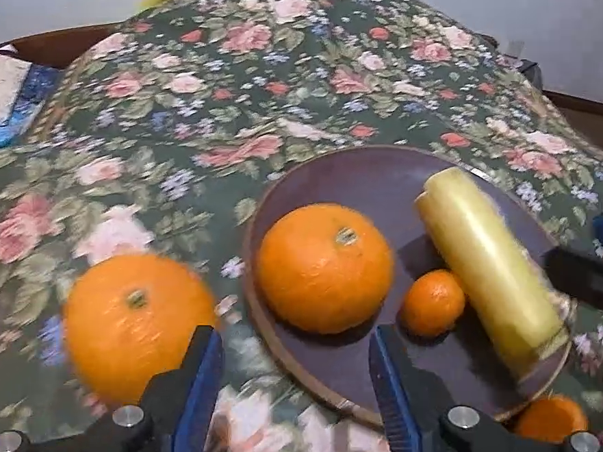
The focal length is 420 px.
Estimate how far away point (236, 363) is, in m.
0.187
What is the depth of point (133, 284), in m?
0.151
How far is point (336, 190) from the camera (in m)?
0.265
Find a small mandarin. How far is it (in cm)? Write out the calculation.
Position in the image: (432, 302)
Edge pixels: (413, 336), (452, 274)
Apparent size = sqrt((452 - 413)^2 + (336 - 274)^2) = 73 px
Real size: about 3.5 cm
Distance from the camera = focal length * real size / apparent size = 420 * 3.5 / 73 = 20.1 cm
